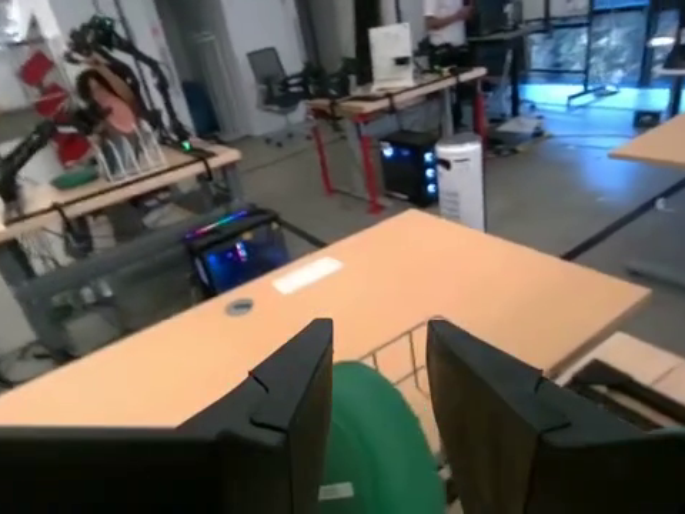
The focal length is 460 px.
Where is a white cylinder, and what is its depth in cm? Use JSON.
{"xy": [460, 177], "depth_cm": 155.4}
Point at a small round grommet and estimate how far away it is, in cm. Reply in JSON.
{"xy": [240, 306], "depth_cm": 115.1}
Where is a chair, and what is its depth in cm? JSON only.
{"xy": [270, 77], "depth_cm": 470.3}
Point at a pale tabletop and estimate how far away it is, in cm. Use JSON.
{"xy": [347, 306], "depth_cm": 105.5}
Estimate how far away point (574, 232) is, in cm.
262.6
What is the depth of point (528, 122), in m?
4.229
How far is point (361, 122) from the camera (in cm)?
322.6
